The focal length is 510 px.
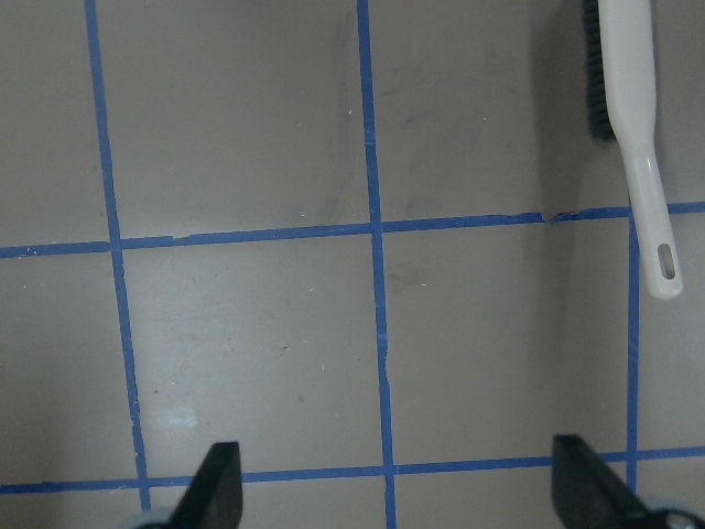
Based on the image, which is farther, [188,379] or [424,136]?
[188,379]

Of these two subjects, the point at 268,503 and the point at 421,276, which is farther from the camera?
the point at 268,503

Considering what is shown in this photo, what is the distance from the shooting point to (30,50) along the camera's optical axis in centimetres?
45.6

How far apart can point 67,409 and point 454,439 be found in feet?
1.243

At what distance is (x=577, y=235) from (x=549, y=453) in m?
0.213

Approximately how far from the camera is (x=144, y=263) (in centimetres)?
48.0

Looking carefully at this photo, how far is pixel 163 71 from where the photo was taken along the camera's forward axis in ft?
1.500

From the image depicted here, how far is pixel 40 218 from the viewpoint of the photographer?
1.561ft

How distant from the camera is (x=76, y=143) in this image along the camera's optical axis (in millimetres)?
466

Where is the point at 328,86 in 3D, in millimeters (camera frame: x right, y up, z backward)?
(-22, 161, -457)

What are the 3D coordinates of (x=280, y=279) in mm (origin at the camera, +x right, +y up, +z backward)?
(-69, -12, -480)

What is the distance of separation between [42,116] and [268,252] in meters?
0.239

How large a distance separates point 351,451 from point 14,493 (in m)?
0.343

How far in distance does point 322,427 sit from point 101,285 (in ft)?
0.818

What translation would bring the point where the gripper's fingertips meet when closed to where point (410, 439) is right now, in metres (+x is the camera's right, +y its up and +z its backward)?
(0.043, -0.111, -0.338)

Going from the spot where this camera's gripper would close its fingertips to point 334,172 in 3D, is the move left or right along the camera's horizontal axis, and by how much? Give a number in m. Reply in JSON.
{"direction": "left", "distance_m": 0.030}

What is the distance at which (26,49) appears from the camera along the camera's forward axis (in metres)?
0.456

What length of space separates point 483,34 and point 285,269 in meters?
0.274

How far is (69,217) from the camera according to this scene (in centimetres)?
47.5

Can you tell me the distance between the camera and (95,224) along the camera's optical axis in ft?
1.560

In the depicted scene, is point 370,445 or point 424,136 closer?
point 424,136

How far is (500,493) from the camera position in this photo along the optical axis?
50.4cm

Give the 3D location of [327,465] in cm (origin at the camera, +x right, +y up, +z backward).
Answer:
(-2.6, -19.6, -50.2)

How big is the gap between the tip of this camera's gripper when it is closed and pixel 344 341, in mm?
327

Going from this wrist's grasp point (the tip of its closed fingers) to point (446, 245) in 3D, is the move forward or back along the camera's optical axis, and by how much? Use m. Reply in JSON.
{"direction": "forward", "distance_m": 0.314}
